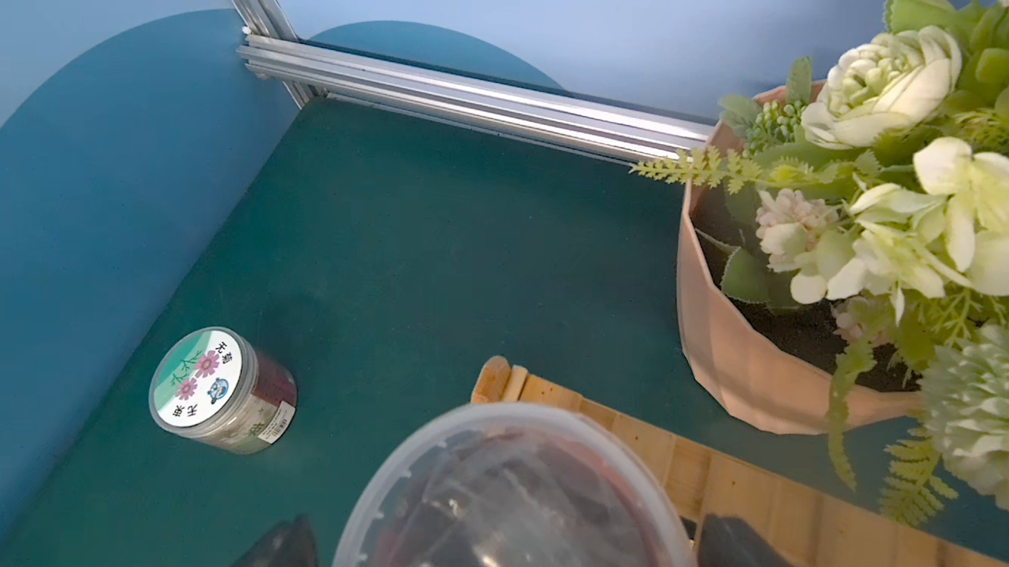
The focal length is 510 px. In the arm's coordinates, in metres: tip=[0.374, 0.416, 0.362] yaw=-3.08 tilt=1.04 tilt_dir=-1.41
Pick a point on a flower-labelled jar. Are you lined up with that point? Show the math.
Flower-labelled jar: at (220, 387)
Where the gripper would land, going straight down: (500, 554)
Error right in the picture ≈ -0.270 m
Error up in the picture ≈ 0.133 m
Picture right, in the arm's axes = (cos(yaw), sin(yaw)) = (cos(-3.08), sin(-3.08)) = (-0.998, -0.062)
Picture up, in the arm's axes = (-sin(yaw), cos(yaw)) = (0.062, -0.998)
Move = error right × picture right + error up × picture up = -0.270 × (-0.998, -0.062) + 0.133 × (0.062, -0.998) = (0.278, -0.116) m
Target = tip + move = (0.374, 0.416) + (0.278, -0.116) = (0.652, 0.300) m
Distance to move = √(0.278² + (-0.116)²) = 0.301 m
Lined up (within 0.02 m)? 0.301 ≥ 0.02, so no
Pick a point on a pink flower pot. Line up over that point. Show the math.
Pink flower pot: at (738, 343)
Where the gripper would land, going straight down: (500, 554)
Error right in the picture ≈ 0.103 m
Error up in the picture ≈ 0.109 m
Picture right, in the arm's axes = (cos(yaw), sin(yaw)) = (cos(-3.08), sin(-3.08)) = (-0.998, -0.062)
Picture up, in the arm's axes = (-sin(yaw), cos(yaw)) = (0.062, -0.998)
Move = error right × picture right + error up × picture up = 0.103 × (-0.998, -0.062) + 0.109 × (0.062, -0.998) = (-0.096, -0.115) m
Target = tip + move = (0.374, 0.416) + (-0.096, -0.115) = (0.278, 0.301) m
Distance to move = √((-0.096)² + (-0.115)²) = 0.150 m
Lined up before moving (within 0.02 m)? 0.150 ≥ 0.02, so no
